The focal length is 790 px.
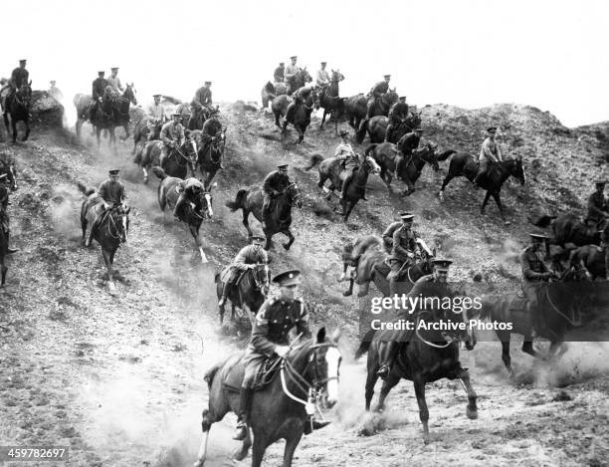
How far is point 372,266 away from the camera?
1944 centimetres

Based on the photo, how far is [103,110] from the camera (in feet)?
92.2

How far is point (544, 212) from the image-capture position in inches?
1136

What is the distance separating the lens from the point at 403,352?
12.6m

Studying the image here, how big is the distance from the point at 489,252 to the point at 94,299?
12742 millimetres

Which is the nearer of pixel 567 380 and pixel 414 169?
pixel 567 380

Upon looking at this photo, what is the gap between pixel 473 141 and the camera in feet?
107

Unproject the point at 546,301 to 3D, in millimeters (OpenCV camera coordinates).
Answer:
(4776, 1334, 15656)

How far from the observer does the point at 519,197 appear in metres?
29.5

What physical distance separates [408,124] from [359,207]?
413 cm

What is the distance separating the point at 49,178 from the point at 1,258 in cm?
680

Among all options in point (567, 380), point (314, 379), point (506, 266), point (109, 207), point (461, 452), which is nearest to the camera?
point (314, 379)

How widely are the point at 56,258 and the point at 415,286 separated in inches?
461

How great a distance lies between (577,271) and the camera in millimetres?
15484

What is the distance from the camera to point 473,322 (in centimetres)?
1342

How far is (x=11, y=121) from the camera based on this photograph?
1098 inches

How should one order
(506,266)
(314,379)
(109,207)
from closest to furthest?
1. (314,379)
2. (109,207)
3. (506,266)

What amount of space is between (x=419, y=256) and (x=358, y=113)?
15.7 m

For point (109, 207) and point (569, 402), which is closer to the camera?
point (569, 402)

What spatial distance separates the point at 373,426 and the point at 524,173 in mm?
19423

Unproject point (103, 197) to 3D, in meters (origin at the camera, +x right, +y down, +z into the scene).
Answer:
(-5.37, -0.96, 21.27)

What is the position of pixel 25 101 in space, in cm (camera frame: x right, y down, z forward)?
(-929, -440, 2644)
